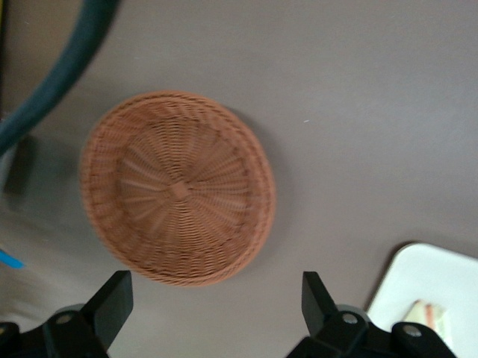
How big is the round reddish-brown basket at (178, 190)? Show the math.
Actual size ~ 29.1 cm
Edge pixels: (133, 98), (224, 279)
Size in the image = sqrt((224 - 133)**2 + (279 - 98)**2) = 203 px
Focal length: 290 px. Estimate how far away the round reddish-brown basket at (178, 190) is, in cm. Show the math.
Depth = focal length * actual size / size in the image = 290 * 29.1 / 203 = 41.6 cm
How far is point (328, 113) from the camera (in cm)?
40.6
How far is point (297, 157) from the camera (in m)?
0.43
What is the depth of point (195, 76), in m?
0.42
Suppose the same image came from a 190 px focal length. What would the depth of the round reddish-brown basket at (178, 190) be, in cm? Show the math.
Depth = focal length * actual size / size in the image = 190 * 29.1 / 203 = 27.2 cm
